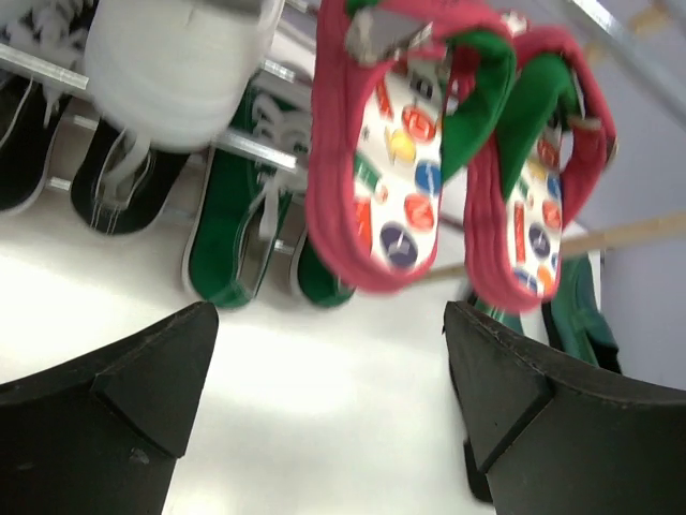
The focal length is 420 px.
From the fingertips, how far forward (along the gripper axis) is the larger-showing flip-flop at (387, 149)?
A. 5 inches B. 3 inches C. 2 inches D. 8 inches
Answer: A
Gripper aimed at the larger-showing flip-flop at (387, 149), within 2 inches?
A. Yes B. No
Answer: A
